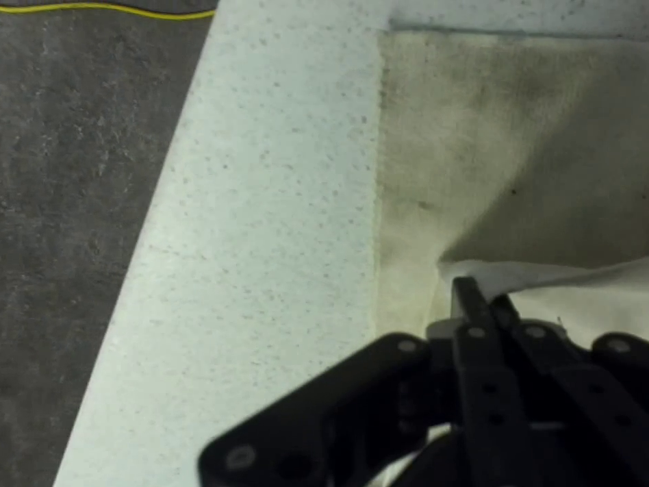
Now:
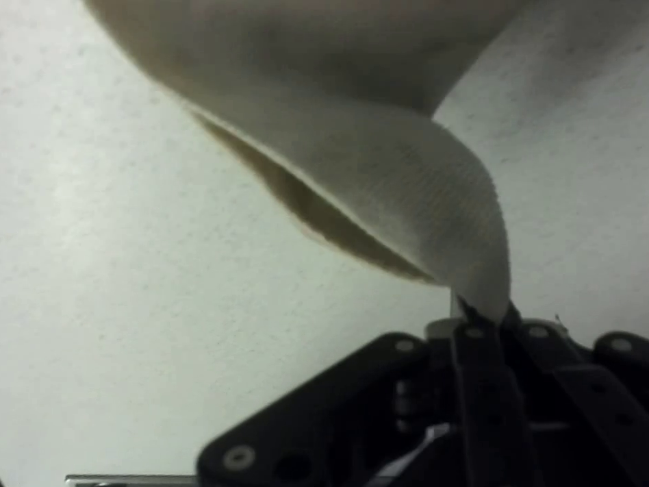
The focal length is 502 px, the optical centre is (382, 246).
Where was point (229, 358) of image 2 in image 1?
out of view
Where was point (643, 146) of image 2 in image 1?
out of view
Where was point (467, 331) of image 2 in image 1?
on the gripper
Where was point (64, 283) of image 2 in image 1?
out of view
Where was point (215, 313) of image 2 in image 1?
out of view
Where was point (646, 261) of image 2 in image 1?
out of view
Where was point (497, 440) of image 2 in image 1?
on the gripper
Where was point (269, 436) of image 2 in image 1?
on the gripper
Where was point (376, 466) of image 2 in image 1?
on the gripper
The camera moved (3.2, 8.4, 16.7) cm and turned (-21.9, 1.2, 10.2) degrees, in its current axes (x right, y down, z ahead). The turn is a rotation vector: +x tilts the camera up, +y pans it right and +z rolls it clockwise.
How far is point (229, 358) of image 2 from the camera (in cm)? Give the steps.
Match in image 1: out of view, so can't triangulate
Depth ≈ 38.8 cm
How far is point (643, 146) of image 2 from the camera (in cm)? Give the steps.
Match in image 1: out of view, so can't triangulate
Depth ≈ 24.6 cm
